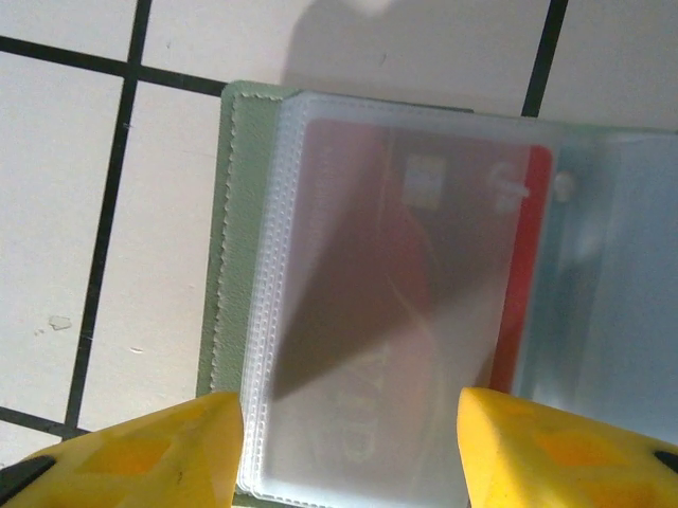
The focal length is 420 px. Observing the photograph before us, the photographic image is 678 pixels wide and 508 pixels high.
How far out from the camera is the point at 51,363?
11.6 cm

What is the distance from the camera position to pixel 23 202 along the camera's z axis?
113mm

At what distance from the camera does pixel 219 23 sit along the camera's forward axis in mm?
104

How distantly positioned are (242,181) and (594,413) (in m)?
0.10

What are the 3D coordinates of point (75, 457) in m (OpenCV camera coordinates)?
(-0.041, 0.031, 0.064)

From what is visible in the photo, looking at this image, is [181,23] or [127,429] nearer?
[127,429]

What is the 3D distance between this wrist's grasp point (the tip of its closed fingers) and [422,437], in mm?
21

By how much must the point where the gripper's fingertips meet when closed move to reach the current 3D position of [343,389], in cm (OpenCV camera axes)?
(-0.1, -0.3, 0.6)

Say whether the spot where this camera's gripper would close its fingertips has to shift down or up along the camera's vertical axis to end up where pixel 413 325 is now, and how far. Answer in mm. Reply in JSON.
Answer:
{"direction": "up", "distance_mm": 19}

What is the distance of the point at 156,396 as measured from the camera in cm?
11.3

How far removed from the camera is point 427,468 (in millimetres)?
100

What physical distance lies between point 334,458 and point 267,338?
0.03m

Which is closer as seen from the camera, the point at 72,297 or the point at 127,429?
the point at 127,429

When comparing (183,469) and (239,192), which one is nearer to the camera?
(183,469)

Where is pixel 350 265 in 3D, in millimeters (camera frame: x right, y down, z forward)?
(3, 2, 95)

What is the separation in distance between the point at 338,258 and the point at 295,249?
11 mm

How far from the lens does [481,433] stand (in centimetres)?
7.7

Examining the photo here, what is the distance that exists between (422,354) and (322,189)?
0.145ft

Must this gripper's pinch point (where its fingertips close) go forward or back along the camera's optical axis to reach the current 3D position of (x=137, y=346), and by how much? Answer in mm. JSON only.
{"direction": "forward", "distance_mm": 20}

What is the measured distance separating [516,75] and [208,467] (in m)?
0.11

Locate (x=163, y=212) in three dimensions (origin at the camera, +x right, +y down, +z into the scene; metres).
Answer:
(-0.046, -0.012, 0.109)

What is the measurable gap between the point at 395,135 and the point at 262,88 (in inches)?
1.40

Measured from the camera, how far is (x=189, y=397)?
0.11m

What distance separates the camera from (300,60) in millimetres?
103

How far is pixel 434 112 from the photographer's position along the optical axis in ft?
0.31
